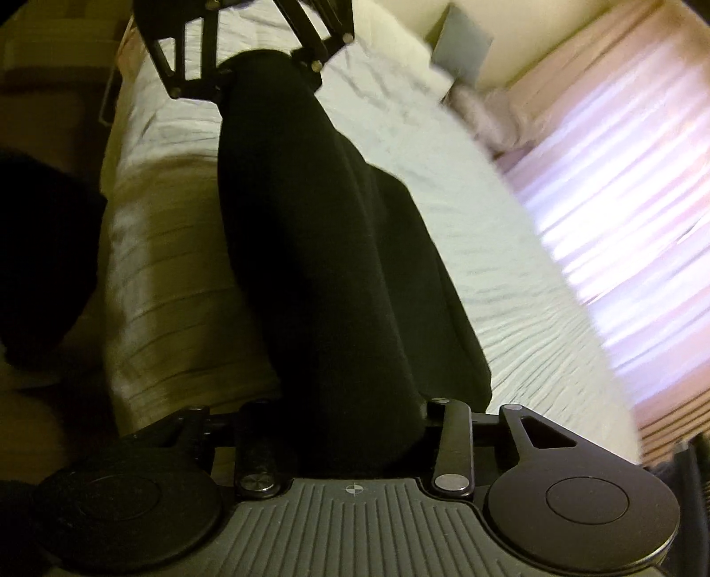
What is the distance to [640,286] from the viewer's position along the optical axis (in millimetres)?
1256

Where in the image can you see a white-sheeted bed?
(443, 213)

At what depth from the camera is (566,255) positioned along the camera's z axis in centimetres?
154.2

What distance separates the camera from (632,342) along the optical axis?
131.6cm

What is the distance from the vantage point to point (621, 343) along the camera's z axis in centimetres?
135.9

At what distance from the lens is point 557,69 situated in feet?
4.407

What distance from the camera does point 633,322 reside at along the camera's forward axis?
1.303m

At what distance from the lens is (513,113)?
5.077 feet

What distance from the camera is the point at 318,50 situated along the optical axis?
8.52 inches
